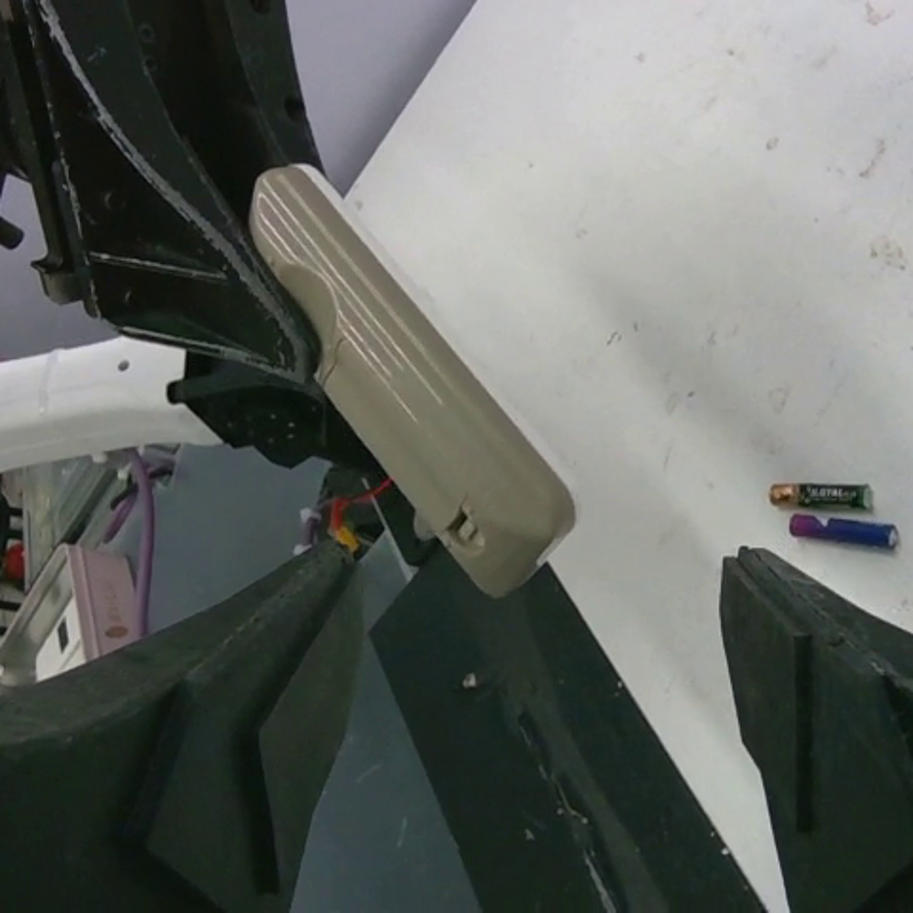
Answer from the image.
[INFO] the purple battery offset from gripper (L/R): Right: 4 in.
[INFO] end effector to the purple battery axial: 5 in.
